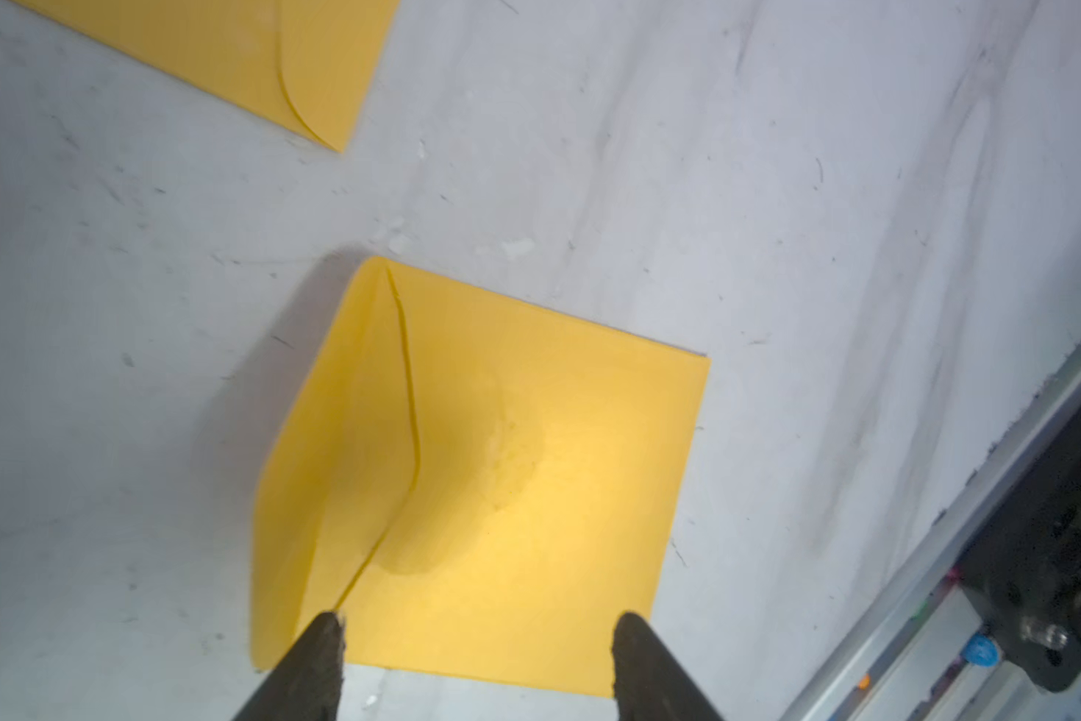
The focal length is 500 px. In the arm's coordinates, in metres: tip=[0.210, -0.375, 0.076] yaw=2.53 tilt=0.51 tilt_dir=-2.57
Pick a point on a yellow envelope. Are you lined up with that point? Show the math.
Yellow envelope: pixel (515, 497)
Where the gripper would land: (446, 538)
Gap right in the image ≈ 0.022 m
Gap up in the image ≈ 0.011 m
Image right, in the arm's axes = (cos(yaw), sin(yaw)) = (cos(2.53), sin(2.53)) = (-0.819, 0.574)
Image up, in the arm's axes = (-sin(yaw), cos(yaw)) = (-0.574, -0.819)
Move = gap right × image right + gap up × image up = 0.022 × (-0.819, 0.574) + 0.011 × (-0.574, -0.819) = (-0.024, 0.004) m
Target = tip + move = (0.210, -0.375) + (-0.024, 0.004) = (0.186, -0.371) m
Distance to move = √((-0.024)² + 0.004²) = 0.024 m
Lined up (within 0.02 m)? 0.024 ≥ 0.02, so no
